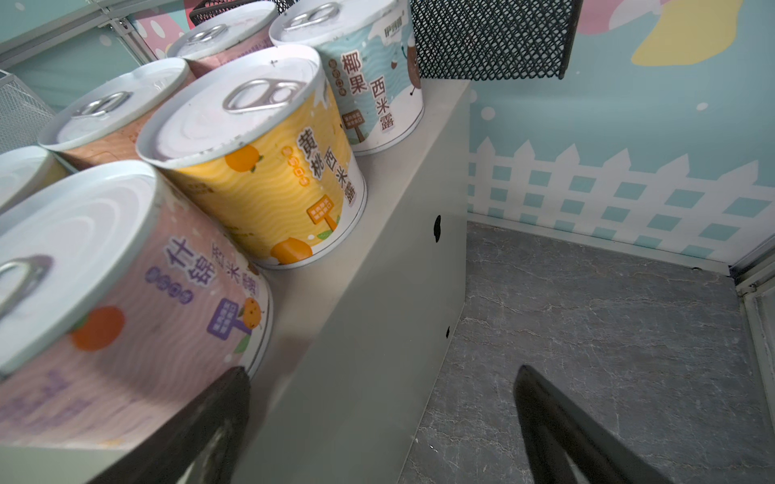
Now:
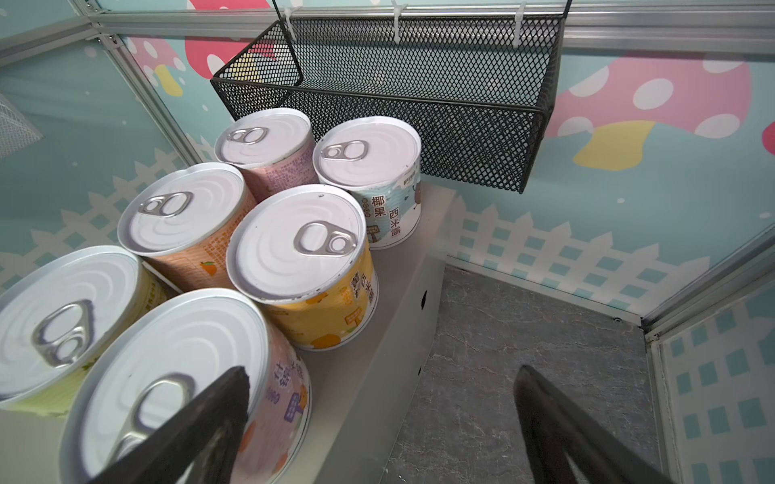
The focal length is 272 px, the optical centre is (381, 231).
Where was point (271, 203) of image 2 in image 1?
[210, 77]
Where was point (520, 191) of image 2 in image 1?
[559, 78]
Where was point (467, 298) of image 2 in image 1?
[501, 256]
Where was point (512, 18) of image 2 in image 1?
out of view
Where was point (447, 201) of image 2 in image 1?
[458, 92]
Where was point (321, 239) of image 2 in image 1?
[259, 94]
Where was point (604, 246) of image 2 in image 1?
[677, 175]
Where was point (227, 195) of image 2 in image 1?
[166, 83]
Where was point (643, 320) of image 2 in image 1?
[732, 268]
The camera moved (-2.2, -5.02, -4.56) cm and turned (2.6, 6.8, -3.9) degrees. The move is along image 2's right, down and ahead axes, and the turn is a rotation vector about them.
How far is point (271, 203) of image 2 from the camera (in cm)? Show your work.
In image 1: (210, 77)
Lens distortion: small, but non-square pixels can throw off triangulation
Estimated depth ≈ 16.4 cm
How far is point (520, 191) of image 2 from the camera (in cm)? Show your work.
In image 1: (559, 78)
Lens distortion: small, but non-square pixels can throw off triangulation
Estimated depth ≈ 25.5 cm
